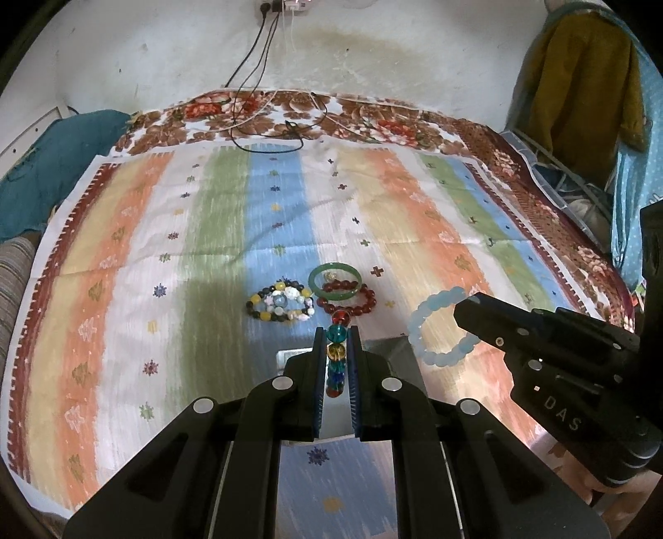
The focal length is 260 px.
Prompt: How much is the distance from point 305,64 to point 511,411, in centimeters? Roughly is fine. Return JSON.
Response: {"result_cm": 109}

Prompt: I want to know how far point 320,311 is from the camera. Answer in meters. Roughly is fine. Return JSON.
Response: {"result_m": 0.34}

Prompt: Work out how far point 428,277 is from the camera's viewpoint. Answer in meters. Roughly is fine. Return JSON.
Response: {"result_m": 0.40}

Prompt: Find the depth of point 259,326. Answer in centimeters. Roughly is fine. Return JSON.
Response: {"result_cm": 31}

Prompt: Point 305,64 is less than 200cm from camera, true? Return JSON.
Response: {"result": true}

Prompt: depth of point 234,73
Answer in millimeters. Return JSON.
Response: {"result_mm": 637}

